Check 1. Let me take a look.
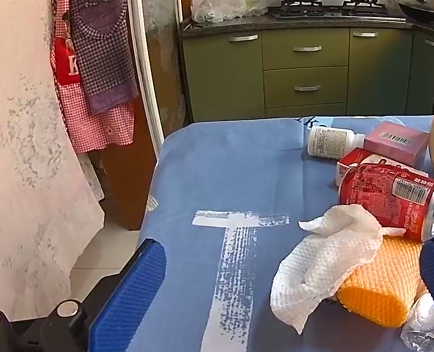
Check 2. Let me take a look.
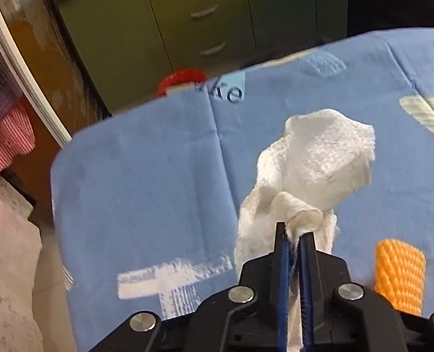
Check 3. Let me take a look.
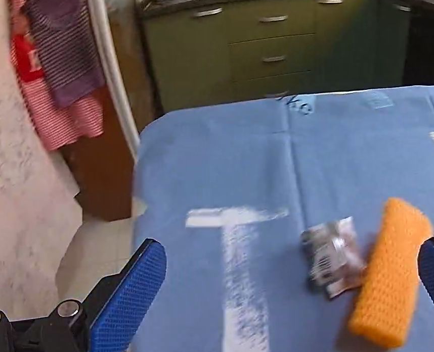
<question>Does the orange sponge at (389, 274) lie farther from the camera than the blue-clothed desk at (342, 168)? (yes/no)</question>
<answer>No.</answer>
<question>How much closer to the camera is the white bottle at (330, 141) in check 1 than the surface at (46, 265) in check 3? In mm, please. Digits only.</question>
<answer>438</answer>
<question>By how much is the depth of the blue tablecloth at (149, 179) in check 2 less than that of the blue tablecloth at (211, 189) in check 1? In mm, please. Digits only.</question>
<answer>83</answer>
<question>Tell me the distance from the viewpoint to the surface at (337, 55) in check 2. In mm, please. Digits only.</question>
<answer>381</answer>
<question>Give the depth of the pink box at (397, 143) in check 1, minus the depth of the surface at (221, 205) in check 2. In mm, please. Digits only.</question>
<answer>54</answer>
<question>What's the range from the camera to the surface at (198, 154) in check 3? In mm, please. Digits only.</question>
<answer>454</answer>
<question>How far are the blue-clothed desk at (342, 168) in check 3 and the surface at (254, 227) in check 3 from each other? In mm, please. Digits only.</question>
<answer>144</answer>
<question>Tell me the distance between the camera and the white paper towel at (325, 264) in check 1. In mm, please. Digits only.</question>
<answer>230</answer>
